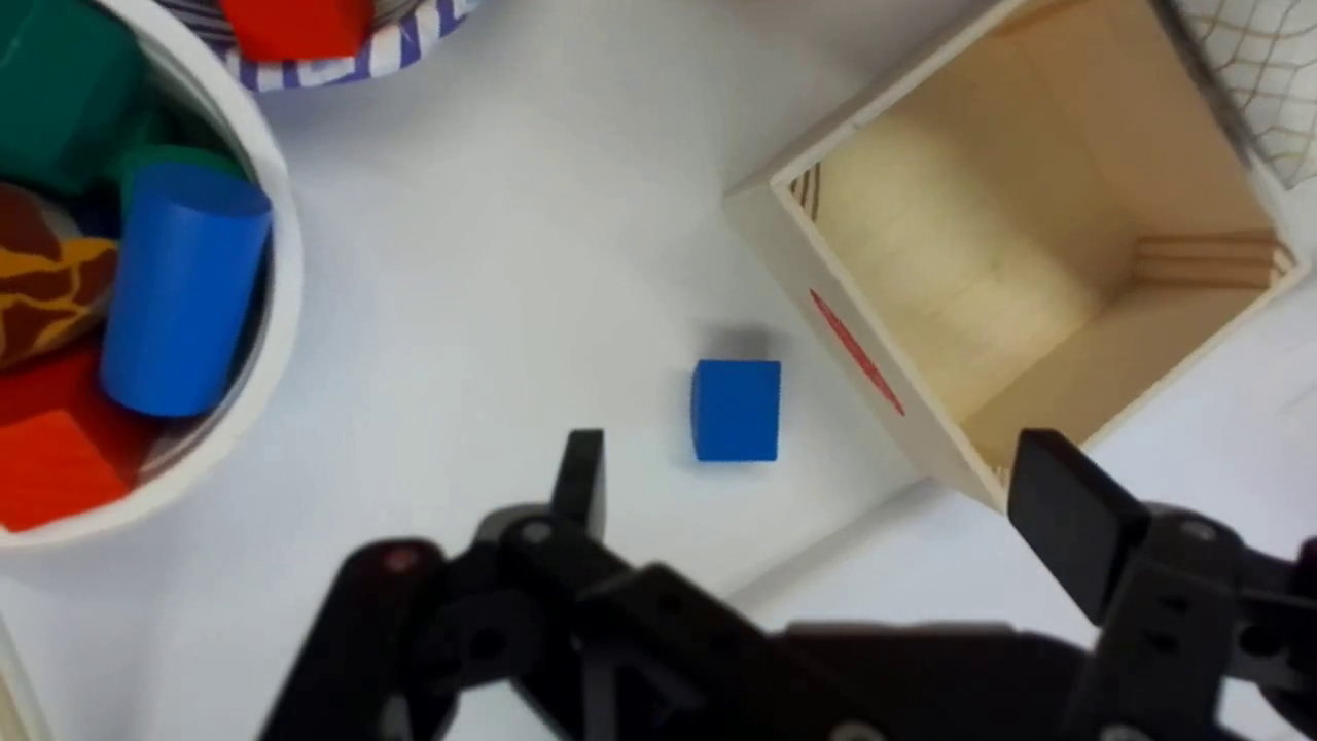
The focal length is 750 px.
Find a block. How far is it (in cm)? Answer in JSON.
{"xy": [736, 411], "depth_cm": 26.8}
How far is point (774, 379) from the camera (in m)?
0.267
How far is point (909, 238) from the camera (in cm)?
28.5
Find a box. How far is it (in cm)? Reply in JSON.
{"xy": [1013, 237], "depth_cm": 29.1}
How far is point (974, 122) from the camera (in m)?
0.282
